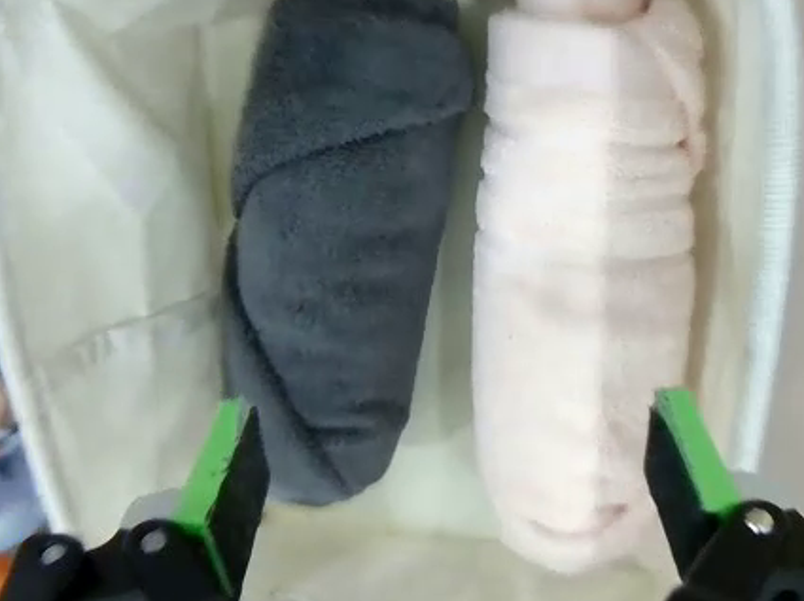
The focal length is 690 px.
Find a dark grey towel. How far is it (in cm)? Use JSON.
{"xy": [345, 212], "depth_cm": 21.9}
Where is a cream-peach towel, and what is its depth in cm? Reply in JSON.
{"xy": [587, 246], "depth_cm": 20.9}
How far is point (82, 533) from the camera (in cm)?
21.2
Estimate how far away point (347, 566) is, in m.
0.300
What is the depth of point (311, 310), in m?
0.238
